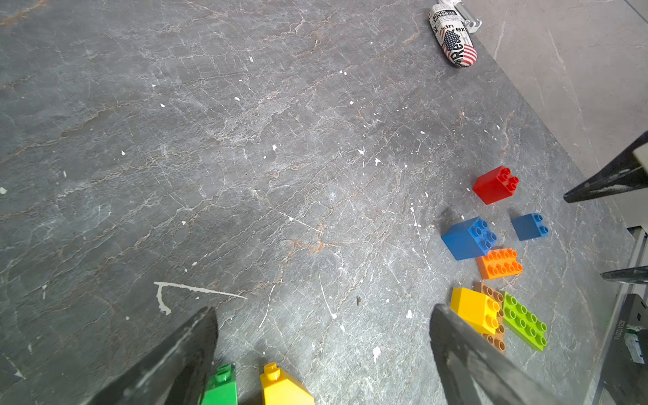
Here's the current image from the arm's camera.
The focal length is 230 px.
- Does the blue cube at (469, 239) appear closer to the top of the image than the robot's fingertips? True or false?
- True.
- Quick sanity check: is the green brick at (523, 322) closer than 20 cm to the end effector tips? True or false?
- false
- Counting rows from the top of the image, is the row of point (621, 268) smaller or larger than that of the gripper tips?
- The row number is smaller for point (621, 268).
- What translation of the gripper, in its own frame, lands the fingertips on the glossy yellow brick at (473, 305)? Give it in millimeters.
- It's 158 mm to the right, 117 mm down and 99 mm forward in the gripper's frame.
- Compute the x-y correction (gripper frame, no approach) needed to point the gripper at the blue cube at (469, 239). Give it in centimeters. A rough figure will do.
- The alignment correction needed for the blue cube at (469, 239) in the gripper's own frame is 16 cm to the right and 7 cm down.
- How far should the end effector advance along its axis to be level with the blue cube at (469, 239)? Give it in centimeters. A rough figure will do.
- The blue cube at (469, 239) is 14 cm ahead.
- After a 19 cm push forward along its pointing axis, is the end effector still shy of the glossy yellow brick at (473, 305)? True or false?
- false
